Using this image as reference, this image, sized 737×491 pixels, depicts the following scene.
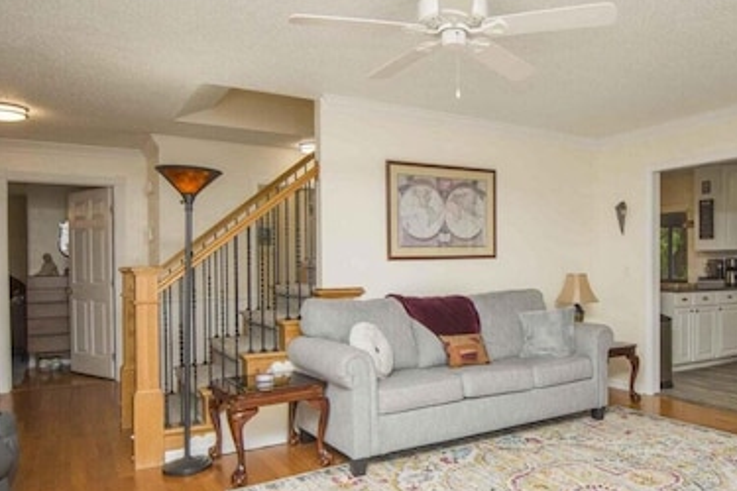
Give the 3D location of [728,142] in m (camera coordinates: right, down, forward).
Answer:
(2.95, -0.85, 4.30)

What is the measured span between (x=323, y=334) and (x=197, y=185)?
48.2 inches

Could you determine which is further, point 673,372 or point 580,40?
point 673,372

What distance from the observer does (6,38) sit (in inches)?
136

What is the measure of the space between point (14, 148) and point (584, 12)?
604 cm

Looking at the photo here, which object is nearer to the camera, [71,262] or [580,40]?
[580,40]

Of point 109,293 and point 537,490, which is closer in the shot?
point 537,490

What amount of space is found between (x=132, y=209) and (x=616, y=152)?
513cm

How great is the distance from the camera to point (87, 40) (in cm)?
342

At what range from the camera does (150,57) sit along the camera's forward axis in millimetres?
3685

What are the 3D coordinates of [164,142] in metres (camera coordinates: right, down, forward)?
(-1.86, -0.96, 5.85)

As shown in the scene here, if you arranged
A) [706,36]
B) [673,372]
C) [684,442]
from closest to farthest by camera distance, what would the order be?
[706,36] → [684,442] → [673,372]

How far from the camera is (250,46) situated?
11.2ft

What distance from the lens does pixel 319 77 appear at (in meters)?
3.96

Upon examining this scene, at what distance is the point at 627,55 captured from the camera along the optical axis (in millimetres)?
3238

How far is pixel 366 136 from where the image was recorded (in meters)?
4.56

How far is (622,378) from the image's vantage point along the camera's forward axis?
5256 millimetres

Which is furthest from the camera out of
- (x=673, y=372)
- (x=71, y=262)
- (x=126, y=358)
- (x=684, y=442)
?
(x=71, y=262)

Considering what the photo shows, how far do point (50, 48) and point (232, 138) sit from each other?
7.82ft

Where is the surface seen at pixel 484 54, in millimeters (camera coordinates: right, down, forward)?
(526, -847, 2513)

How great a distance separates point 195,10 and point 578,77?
2326 mm

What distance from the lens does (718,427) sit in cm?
381

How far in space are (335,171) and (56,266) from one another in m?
5.49
